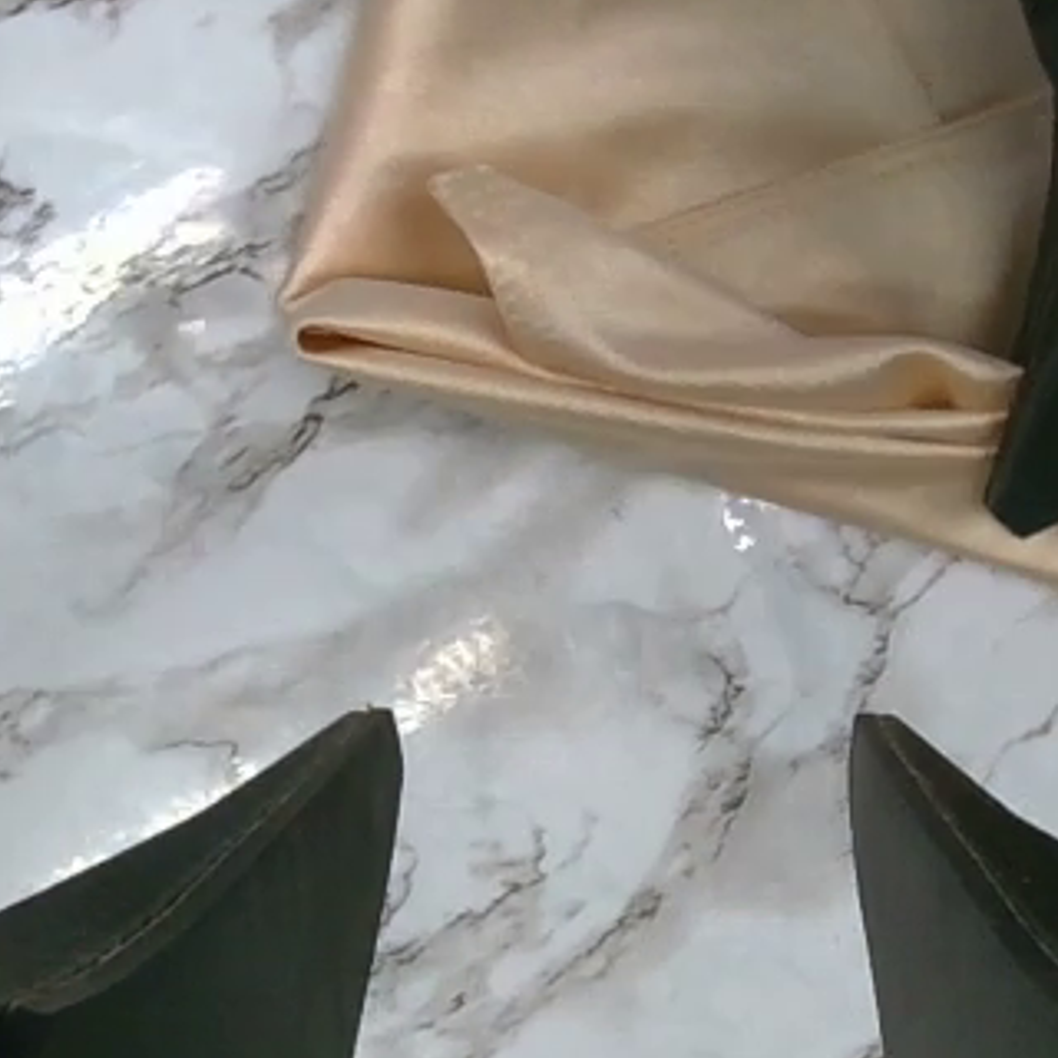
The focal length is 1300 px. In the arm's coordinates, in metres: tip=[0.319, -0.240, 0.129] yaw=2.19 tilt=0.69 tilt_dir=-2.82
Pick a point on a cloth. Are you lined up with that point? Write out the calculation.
Cloth: at (686, 153)
Spot straight below the gripper: (511, 556)
Gap right in the picture ≈ 0.035 m
Gap up in the picture ≈ 0.076 m
Picture right, in the arm's axes = (cos(yaw), sin(yaw)) = (cos(2.19), sin(2.19)) = (-0.580, 0.814)
Picture up, in the arm's axes = (-sin(yaw), cos(yaw)) = (-0.814, -0.580)
Move = gap right × picture right + gap up × picture up = 0.035 × (-0.580, 0.814) + 0.076 × (-0.814, -0.580) = (-0.082, -0.016) m
Goal = tip + move = (0.319, -0.240) + (-0.082, -0.016) = (0.237, -0.256) m
Distance to move = √((-0.082)² + (-0.016)²) = 0.084 m
Lined up (within 0.02 m)? 0.084 ≥ 0.02, so no
